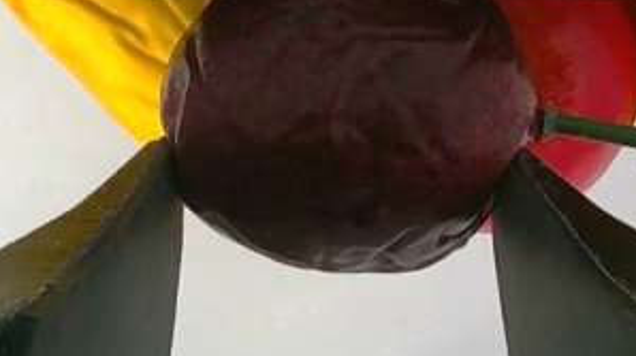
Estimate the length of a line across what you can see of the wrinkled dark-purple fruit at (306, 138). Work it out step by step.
Actual size ≈ 6.1 cm
Edge pixels: (184, 201), (511, 34)
Apparent size = √((511 − 184)² + (201 − 34)²) = 367 px
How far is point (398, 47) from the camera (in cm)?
12.9
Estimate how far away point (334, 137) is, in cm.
12.6
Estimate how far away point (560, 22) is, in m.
0.172
